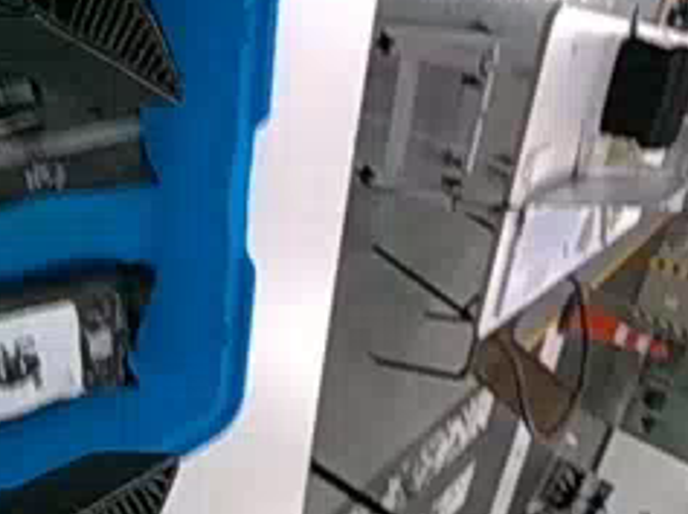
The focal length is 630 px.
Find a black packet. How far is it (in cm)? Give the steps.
Position in the image: (1, 349)
Endpoints: (13, 286), (33, 409)
Span in the image = sqrt((33 - 13)**2 + (409 - 286)**2) = 125 px
Real span ~ 6.6 cm
Depth = focal length * real span / span in the image = 630 * 6.6 / 125 = 33.3 cm
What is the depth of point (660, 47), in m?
1.223
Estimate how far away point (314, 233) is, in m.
0.543
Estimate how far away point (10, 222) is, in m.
0.312
